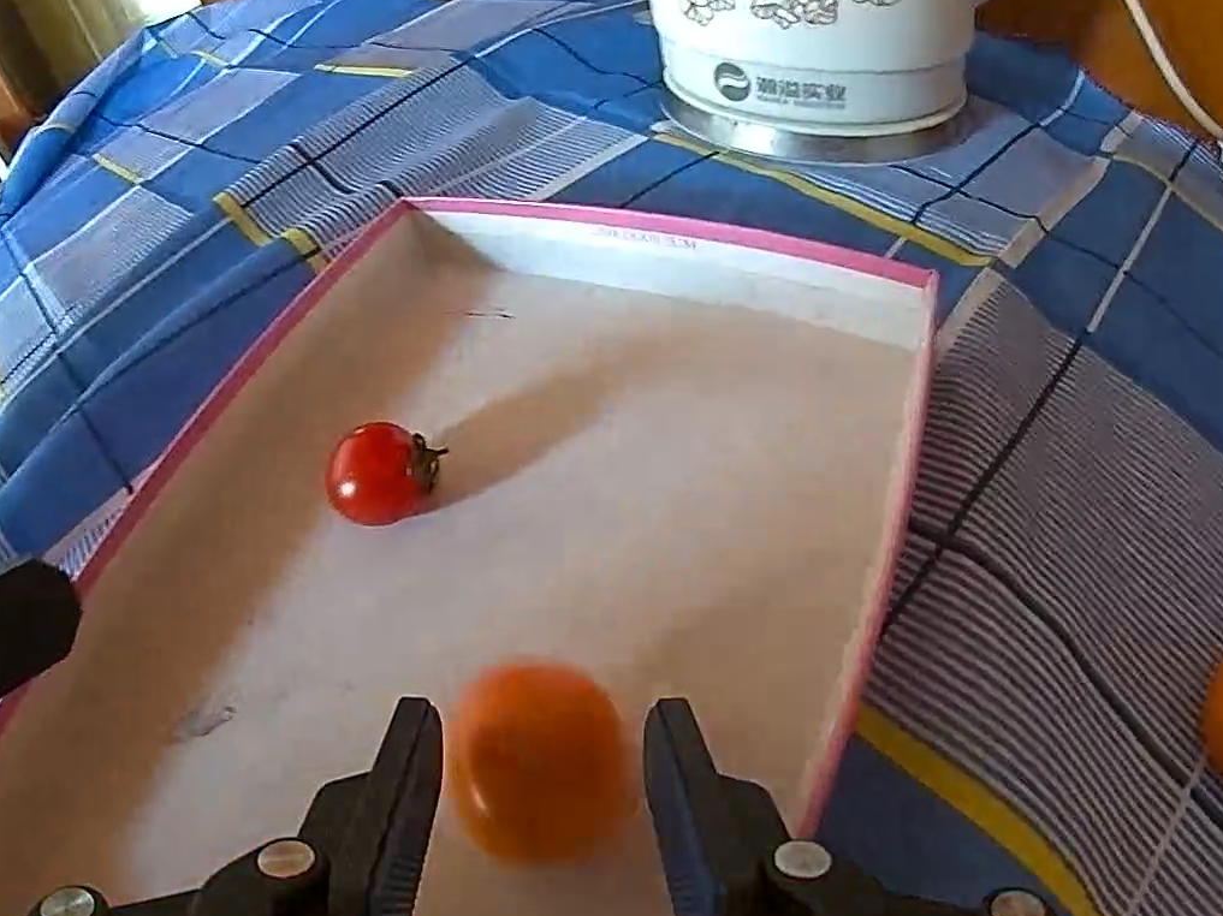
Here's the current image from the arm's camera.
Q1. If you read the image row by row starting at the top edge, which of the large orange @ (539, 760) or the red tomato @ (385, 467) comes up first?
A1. the red tomato

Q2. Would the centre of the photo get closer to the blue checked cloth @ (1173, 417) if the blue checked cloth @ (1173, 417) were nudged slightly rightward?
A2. no

